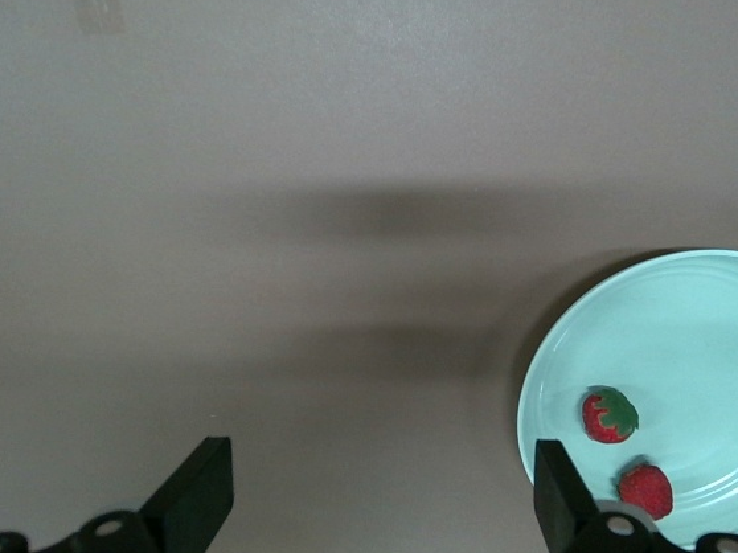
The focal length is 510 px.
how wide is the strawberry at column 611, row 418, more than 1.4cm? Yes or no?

Yes.

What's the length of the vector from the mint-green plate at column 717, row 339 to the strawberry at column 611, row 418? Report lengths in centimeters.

roughly 8.4cm

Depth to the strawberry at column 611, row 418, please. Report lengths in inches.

Its depth is about 11.5in.

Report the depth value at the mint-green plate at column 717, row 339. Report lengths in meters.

Close to 0.308m.

